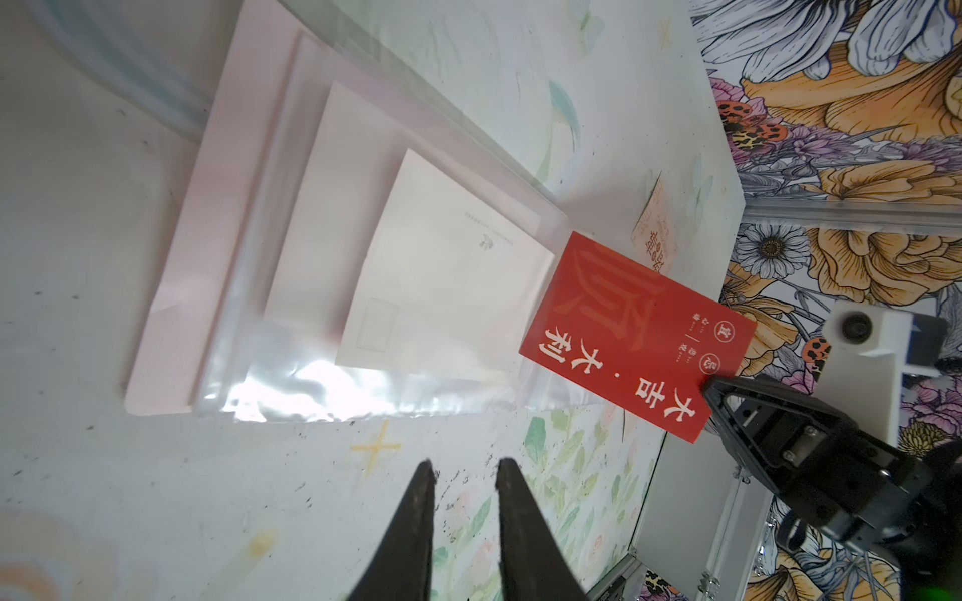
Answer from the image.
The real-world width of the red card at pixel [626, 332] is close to 12.7 centimetres.
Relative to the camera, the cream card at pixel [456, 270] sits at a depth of 19.0 centimetres.
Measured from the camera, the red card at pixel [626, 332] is 24.2 centimetres away.
